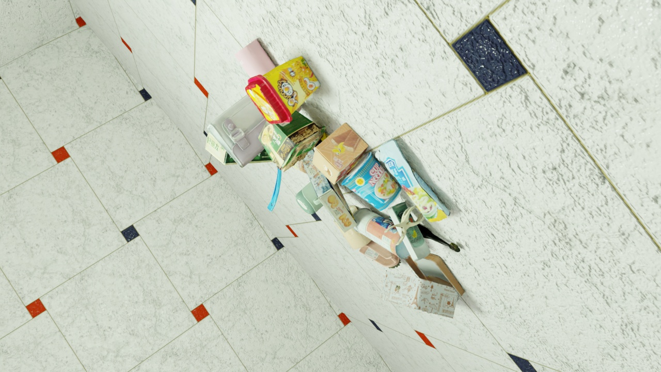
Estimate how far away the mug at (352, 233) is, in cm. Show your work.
Edge pixels: (349, 206), (365, 245)
Actual size across the view: about 12.8 cm
Size in pixels = sqrt((365 - 349)^2 + (245 - 206)^2) = 42 px
Focal length: about 470 px
Distance = focal length * actual size / size in pixels = 470 * 12.8 / 42 = 143.2 cm
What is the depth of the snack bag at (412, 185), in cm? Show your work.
Edge pixels: (382, 144), (440, 220)
Actual size across the view: about 19.5 cm
Size in pixels = sqrt((440 - 382)^2 + (220 - 144)^2) = 96 px
Distance = focal length * actual size / size in pixels = 470 * 19.5 / 96 = 95.5 cm
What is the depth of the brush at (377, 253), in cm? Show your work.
Edge pixels: (364, 245), (397, 265)
Actual size across the view: about 11.6 cm
Size in pixels = sqrt((397 - 364)^2 + (265 - 245)^2) = 39 px
Distance = focal length * actual size / size in pixels = 470 * 11.6 / 39 = 139.8 cm
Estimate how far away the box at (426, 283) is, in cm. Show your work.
Edge pixels: (384, 291), (464, 291)
Actual size across the view: about 21.1 cm
Size in pixels = 464 - 384 = 80 px
Distance = focal length * actual size / size in pixels = 470 * 21.1 / 80 = 124.0 cm
